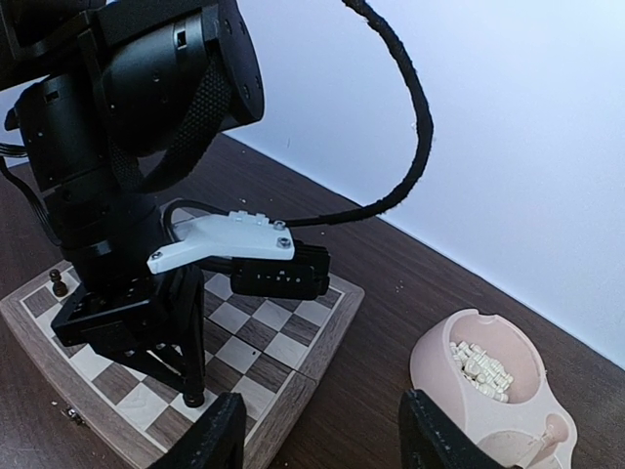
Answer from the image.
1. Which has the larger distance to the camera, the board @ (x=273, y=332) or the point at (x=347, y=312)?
the point at (x=347, y=312)
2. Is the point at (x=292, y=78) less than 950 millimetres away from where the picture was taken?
yes
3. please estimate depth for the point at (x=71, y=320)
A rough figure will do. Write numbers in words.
one hundred twenty millimetres
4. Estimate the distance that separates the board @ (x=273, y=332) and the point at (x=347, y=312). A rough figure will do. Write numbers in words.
eighty-five millimetres
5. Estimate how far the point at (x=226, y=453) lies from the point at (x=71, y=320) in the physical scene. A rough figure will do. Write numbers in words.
one hundred one millimetres
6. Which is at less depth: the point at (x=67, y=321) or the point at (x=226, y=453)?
the point at (x=226, y=453)
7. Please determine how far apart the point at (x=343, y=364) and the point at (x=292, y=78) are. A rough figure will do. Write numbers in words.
five hundred sixty-nine millimetres
